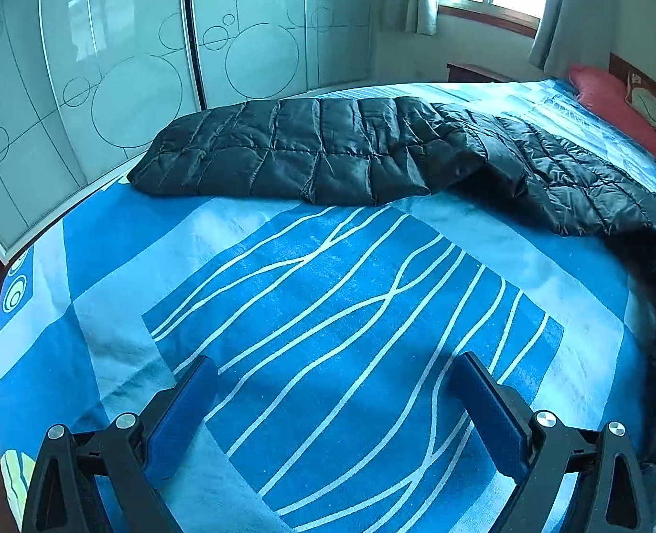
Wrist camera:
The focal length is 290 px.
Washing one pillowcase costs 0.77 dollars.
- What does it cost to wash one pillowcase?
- 0.77 dollars.
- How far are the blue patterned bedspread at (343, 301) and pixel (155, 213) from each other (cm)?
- About 13.6 centimeters.
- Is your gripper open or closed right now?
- My gripper is open, with a wide gap between its two fingers.
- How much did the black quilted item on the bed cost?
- I can't tell its cost from the photo.
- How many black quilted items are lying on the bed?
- Just one.
